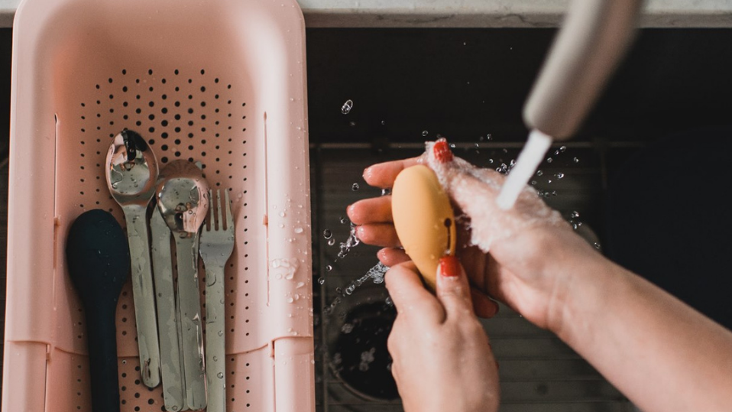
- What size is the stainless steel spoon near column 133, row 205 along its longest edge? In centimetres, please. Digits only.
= 19.1
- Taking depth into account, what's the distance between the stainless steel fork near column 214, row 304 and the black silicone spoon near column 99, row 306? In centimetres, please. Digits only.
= 8.2
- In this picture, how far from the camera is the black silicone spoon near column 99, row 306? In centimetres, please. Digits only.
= 74.4
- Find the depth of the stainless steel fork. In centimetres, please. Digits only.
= 76.5
